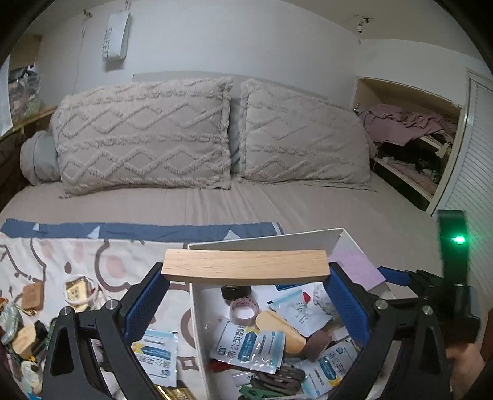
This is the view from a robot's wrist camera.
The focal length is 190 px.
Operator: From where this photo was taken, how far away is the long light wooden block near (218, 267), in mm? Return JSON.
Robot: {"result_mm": 99}
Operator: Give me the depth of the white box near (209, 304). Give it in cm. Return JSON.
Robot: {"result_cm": 28.0}
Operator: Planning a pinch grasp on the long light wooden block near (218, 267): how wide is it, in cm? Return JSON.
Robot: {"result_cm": 1.8}
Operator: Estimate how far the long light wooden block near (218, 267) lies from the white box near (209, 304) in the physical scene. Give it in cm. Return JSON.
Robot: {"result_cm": 22.3}
